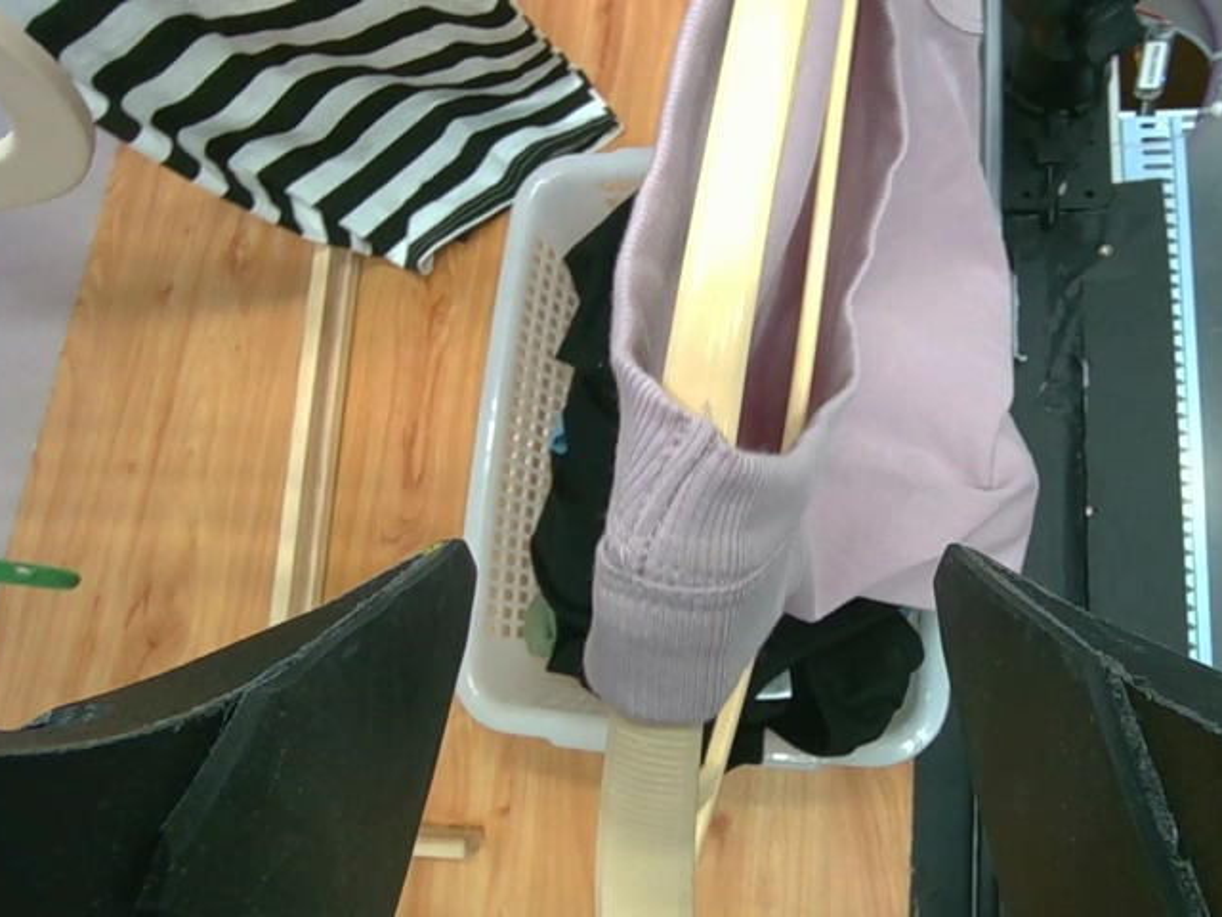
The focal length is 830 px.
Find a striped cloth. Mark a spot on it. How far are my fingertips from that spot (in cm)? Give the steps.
Where the fingertips would meet: pixel (704, 567), depth ≈ 14.9 cm
Striped cloth: pixel (365, 115), depth ≈ 60.3 cm
Forward = object depth − fingertip depth = 60.3 − 14.9 = 45.4 cm
Right of the fingertips ≈ -25.3 cm
Down from the fingertips ≈ -27.6 cm
Straight-line distance = √(forward² + right² + down²) = √(45.4² + (-25.3)² + (-27.6)²) = 58.8 cm
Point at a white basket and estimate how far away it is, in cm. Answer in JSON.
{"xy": [524, 702], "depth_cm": 44.6}
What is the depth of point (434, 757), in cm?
12.8
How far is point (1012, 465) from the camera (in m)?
0.375
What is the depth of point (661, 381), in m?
0.139
